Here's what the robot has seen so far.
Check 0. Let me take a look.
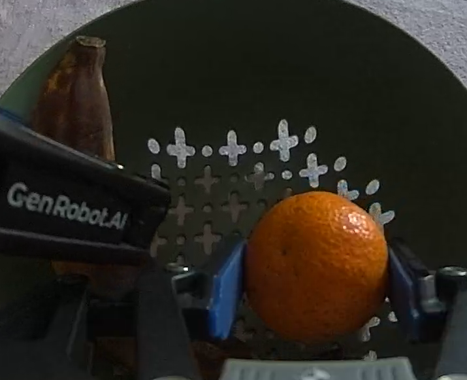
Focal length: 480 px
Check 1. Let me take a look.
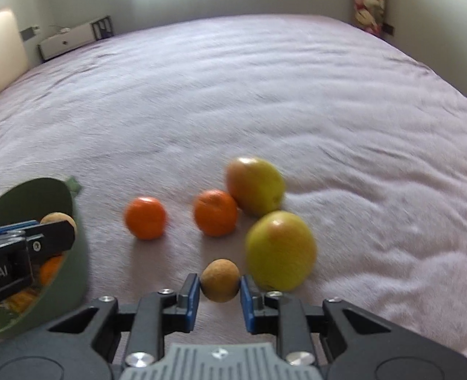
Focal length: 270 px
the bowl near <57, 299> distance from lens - 7.0 inches
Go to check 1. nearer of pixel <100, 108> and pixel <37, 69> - Pixel <100, 108>
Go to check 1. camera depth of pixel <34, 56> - 56.1 inches
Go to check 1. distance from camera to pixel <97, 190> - 13.8 inches
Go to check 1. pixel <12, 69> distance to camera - 43.6 inches
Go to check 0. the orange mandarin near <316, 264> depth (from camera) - 4.7 inches
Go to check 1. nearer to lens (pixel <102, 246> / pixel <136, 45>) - Pixel <102, 246>
